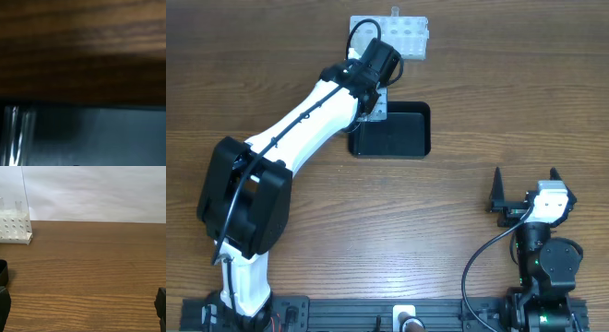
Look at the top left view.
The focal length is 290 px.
Question: From where this photo was taken, how far away is the test tube located at (13, 137)? Report lengths in inches. Reply in plain English.
Answer: It's 6.2 in away.

Question: From where this photo was taken, how far away is the surface at (7, 137)? Report lengths in inches. Reply in plain English.
Answer: It's 6.1 in away.

Question: From where this photo was taken, how far away is the surface at (97, 32)? Report lengths in inches. Reply in plain English.
Answer: It's 6.4 in away.

Question: From where this photo was taken, how far away is the surface at (100, 13)? Report lengths in inches. Reply in plain English.
Answer: It's 6.4 in away.

Question: From where this photo was taken, how far away is the surface at (93, 122)? Report lengths in inches. Reply in plain English.
Answer: It's 6.5 in away.

Question: From where this photo was taken, how far away is the surface at (9, 34)? Report lengths in inches. Reply in plain English.
Answer: It's 6.1 in away.

